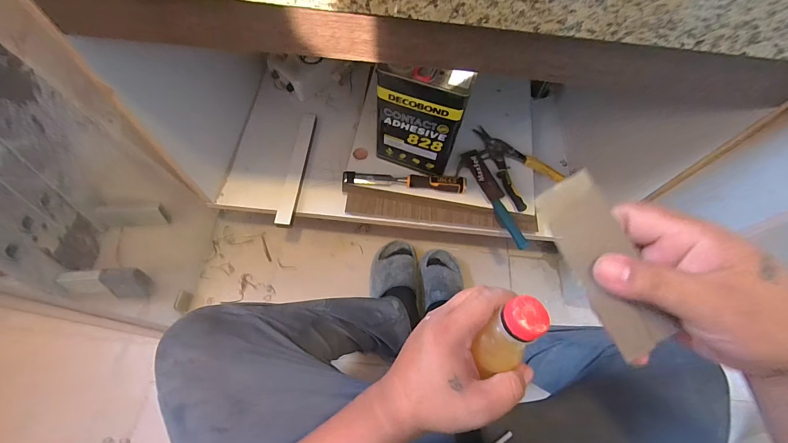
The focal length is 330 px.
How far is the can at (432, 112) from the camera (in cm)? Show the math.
Edges: (425, 67), (426, 175)
Physical size ≈ 21.7 cm
Apparent size = √((426 − 425)² + (175 − 67)²) = 108 px
Distance from the camera = focal length × physical size ÷ apparent size = 330 × 21.7 ÷ 108 = 66.3 cm
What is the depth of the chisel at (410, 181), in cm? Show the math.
Edges: (342, 178), (465, 185)
Physical size ≈ 27.6 cm
Apparent size = √((465 − 342)² + (185 − 178)²) = 123 px
Distance from the camera = focal length × physical size ÷ apparent size = 330 × 27.6 ÷ 123 = 74.0 cm
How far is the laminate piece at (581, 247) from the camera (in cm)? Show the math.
Edges: (556, 183), (655, 347)
Physical size ≈ 12.0 cm
Apparent size = √((655 − 556)² + (347 − 183)²) = 192 px
Distance from the camera = focal length × physical size ÷ apparent size = 330 × 12.0 ÷ 192 = 20.6 cm
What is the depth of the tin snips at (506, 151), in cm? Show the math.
Edges: (472, 130), (564, 178)
Physical size ≈ 24.6 cm
Apparent size = √((564 − 472)² + (178 − 130)²) = 104 px
Distance from the camera = focal length × physical size ÷ apparent size = 330 × 24.6 ÷ 104 = 78.1 cm
